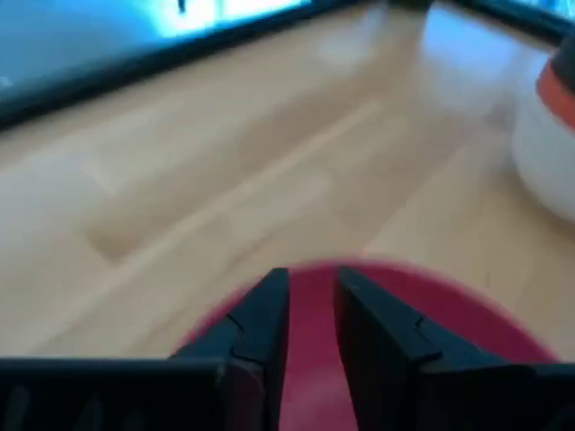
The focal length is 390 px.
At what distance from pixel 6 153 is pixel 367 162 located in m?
0.265

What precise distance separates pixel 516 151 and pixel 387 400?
0.289 metres

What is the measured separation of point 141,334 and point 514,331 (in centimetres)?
16.8

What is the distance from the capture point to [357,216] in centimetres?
27.9

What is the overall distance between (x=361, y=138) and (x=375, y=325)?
28.7cm

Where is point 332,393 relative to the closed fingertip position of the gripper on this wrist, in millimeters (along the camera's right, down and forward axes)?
(13, 58, 61)

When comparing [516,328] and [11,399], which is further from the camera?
[516,328]

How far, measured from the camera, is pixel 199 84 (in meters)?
0.351

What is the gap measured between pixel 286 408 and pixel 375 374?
0.347 ft

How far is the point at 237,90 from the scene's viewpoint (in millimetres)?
356

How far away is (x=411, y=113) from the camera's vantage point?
38.2 centimetres

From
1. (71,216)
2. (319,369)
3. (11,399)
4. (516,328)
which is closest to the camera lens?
(11,399)

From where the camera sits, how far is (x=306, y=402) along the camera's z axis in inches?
6.58

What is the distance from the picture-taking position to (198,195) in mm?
265

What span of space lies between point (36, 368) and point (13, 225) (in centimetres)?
23.5

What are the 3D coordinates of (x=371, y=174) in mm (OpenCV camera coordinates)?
(67, -33, 312)

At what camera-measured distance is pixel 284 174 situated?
0.964 ft

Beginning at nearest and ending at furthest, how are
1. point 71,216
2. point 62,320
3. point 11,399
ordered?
point 11,399, point 62,320, point 71,216

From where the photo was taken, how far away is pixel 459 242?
11.00 inches

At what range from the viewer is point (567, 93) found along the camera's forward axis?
0.256 metres

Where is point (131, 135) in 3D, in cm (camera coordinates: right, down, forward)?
(-11.9, -6.1, 29.1)

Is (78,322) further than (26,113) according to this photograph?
No

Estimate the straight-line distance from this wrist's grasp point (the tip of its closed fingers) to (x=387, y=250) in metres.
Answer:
0.165

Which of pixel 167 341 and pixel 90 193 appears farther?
pixel 90 193

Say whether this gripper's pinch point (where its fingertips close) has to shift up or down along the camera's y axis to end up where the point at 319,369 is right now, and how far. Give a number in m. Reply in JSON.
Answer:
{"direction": "down", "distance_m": 0.045}

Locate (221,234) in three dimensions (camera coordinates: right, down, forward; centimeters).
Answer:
(-4.3, 1.2, 24.7)

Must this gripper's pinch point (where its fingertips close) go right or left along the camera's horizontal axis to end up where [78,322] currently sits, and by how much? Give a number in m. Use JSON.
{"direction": "left", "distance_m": 0.114}
